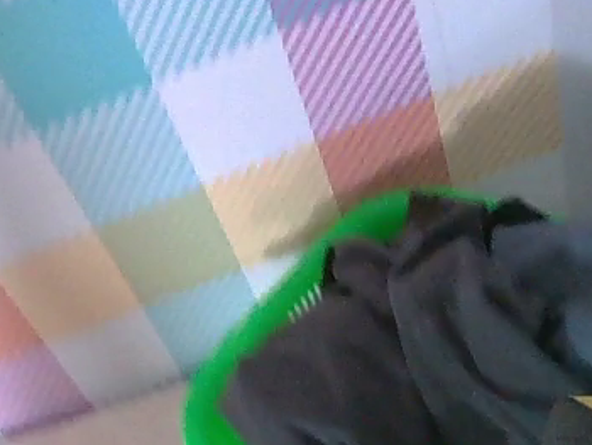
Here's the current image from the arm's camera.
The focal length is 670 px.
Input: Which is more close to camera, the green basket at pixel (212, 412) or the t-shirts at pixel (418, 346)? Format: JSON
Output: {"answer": "t-shirts"}
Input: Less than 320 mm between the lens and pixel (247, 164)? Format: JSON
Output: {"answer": false}
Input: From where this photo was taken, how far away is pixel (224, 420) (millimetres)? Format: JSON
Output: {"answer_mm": 422}
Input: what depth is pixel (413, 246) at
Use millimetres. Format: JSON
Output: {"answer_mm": 403}
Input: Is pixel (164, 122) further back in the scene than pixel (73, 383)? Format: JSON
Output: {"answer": false}
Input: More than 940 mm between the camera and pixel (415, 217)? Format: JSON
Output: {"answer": false}
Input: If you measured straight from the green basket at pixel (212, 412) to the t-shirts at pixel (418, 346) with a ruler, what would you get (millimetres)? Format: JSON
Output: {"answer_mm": 142}
